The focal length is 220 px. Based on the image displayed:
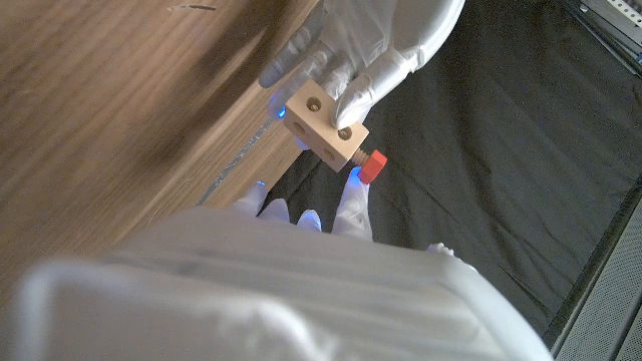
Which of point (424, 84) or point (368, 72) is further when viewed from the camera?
point (424, 84)

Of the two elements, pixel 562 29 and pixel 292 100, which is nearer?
pixel 292 100

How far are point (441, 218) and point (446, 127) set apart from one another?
0.823 ft

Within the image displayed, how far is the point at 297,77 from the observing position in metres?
0.211

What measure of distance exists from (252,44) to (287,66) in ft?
0.133

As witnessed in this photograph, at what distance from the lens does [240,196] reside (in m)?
0.457

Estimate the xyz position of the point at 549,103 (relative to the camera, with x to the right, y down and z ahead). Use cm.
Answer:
(69.9, -24.3, 69.5)

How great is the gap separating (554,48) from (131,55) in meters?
1.101

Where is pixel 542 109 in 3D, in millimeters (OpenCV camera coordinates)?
(674, -224, 691)

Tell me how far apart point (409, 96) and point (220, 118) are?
0.591 m

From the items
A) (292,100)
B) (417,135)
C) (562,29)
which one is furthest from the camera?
(562,29)

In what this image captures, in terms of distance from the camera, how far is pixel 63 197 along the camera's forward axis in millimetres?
172

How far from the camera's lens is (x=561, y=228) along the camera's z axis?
0.636 m

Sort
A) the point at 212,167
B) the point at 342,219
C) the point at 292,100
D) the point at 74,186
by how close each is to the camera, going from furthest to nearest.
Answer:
the point at 212,167 → the point at 74,186 → the point at 292,100 → the point at 342,219

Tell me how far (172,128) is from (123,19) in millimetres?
94

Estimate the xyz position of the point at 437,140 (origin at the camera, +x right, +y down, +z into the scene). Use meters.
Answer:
(0.333, -0.129, 0.658)

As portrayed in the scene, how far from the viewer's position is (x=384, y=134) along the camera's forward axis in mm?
651

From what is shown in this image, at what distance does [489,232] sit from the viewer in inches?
24.62

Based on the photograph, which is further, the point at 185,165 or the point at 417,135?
the point at 417,135

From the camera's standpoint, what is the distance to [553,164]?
665mm

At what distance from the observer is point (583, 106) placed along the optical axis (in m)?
0.697

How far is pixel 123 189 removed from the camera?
0.213 m

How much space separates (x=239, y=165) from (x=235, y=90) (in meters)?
0.144
